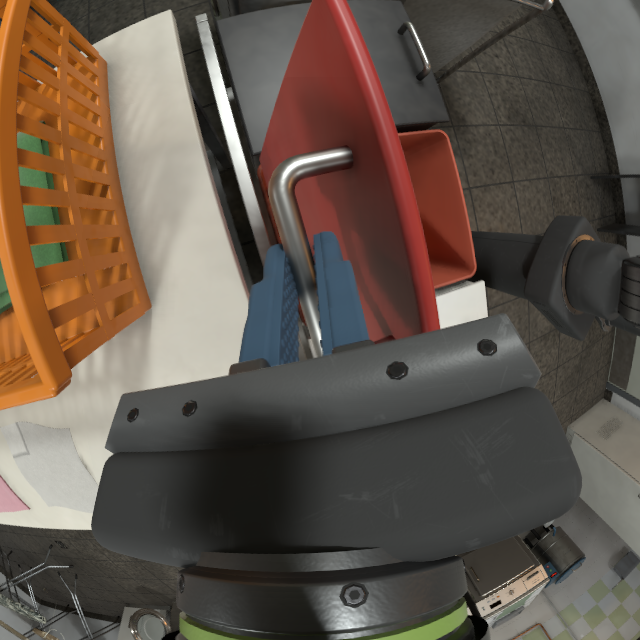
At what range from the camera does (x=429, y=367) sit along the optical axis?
0.061 meters

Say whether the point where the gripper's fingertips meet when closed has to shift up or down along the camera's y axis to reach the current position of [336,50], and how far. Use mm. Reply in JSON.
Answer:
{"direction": "up", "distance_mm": 82}

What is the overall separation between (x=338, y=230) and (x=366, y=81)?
100 millimetres

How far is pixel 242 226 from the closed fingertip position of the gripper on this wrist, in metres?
1.105

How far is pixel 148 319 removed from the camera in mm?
353

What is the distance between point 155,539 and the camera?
0.046 metres

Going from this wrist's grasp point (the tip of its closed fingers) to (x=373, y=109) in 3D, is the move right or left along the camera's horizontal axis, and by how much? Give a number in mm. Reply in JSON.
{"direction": "right", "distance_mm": 28}

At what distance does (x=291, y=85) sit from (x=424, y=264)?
0.151 meters

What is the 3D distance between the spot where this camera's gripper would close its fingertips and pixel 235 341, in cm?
25.5

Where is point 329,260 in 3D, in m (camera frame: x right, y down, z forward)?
(0.004, -0.024, 0.122)

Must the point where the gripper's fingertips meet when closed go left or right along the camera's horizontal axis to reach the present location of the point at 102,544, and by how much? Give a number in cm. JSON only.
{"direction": "left", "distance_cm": 4.5}

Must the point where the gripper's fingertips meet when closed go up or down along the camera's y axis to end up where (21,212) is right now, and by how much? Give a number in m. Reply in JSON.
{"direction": "up", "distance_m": 0.038}

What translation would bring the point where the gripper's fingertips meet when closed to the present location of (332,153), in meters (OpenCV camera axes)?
(0.013, -0.043, -0.025)

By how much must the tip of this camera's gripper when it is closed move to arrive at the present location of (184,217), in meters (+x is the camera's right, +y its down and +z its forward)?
(-0.153, -0.089, 0.177)

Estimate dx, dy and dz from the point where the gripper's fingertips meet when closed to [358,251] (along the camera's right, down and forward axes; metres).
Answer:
(0.029, -0.005, 0.016)

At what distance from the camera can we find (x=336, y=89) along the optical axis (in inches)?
4.47

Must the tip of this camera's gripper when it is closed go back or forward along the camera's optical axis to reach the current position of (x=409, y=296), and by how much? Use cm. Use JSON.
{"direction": "back", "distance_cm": 2.3}

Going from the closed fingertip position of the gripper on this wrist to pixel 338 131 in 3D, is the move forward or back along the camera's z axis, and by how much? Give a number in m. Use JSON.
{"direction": "back", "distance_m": 0.020}

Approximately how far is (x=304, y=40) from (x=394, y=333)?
0.167 meters

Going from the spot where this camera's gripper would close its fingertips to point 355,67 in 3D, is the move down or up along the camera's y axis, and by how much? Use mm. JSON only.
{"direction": "up", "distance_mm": 67}
